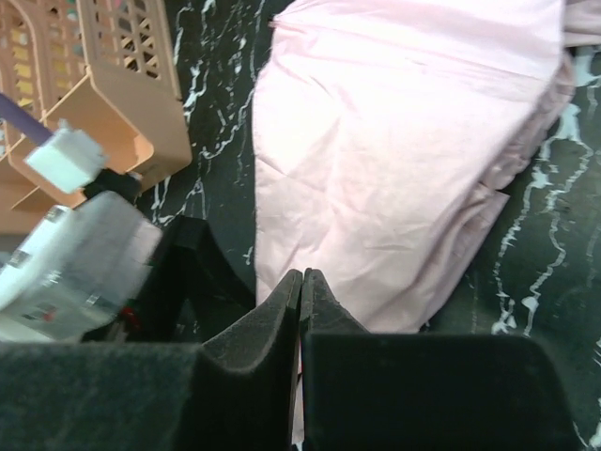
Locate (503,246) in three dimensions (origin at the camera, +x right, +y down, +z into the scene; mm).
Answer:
(118, 12, 229)

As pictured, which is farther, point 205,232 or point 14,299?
point 205,232

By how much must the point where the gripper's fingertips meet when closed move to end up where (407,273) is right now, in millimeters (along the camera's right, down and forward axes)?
(49, 3, 36)

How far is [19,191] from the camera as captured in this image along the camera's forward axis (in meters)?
0.48

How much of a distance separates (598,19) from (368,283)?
0.596ft

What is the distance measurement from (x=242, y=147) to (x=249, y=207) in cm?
5.2

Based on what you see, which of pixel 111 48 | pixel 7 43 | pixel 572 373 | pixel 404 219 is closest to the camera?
pixel 404 219

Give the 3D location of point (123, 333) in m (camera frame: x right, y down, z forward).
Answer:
(-0.076, 0.047, 0.179)

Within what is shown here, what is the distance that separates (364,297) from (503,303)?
0.310ft

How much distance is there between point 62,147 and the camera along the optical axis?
0.15 m

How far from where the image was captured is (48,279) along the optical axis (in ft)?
0.40

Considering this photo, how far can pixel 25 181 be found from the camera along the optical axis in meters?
0.48

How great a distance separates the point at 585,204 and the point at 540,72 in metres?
0.08

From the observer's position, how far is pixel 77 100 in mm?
358

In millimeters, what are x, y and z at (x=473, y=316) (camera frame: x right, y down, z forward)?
(104, 54, 237)

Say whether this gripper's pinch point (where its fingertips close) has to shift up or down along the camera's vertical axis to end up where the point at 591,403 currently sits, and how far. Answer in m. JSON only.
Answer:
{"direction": "down", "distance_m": 0.074}

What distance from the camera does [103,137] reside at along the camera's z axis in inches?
16.27

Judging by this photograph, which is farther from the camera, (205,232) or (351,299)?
(205,232)

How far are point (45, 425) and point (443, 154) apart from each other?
0.18 meters

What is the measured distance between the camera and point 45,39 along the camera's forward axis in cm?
40.3

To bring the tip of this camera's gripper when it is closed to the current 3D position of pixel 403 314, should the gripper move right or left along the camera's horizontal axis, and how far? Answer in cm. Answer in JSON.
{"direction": "right", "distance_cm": 5.2}

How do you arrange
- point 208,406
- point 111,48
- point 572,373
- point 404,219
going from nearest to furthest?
1. point 208,406
2. point 404,219
3. point 572,373
4. point 111,48

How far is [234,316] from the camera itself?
9.25 inches

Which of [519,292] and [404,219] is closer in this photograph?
[404,219]

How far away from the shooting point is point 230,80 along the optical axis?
367 millimetres

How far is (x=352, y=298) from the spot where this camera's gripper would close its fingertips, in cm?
5.3

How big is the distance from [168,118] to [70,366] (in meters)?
0.38
